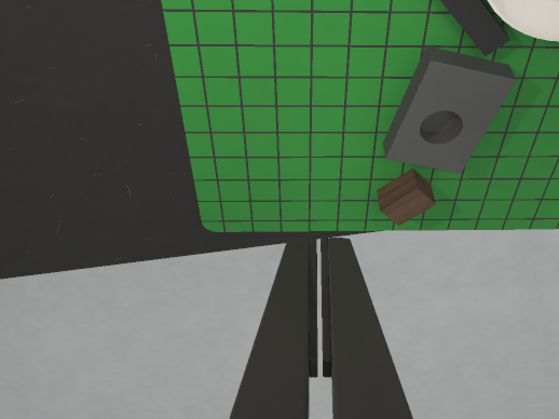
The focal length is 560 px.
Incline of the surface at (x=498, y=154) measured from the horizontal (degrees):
0
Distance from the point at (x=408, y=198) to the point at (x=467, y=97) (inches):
4.6
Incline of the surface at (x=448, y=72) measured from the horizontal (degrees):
0
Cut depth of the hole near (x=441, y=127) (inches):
0.6
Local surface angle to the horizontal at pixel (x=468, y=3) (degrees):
0
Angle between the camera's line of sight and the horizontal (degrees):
43
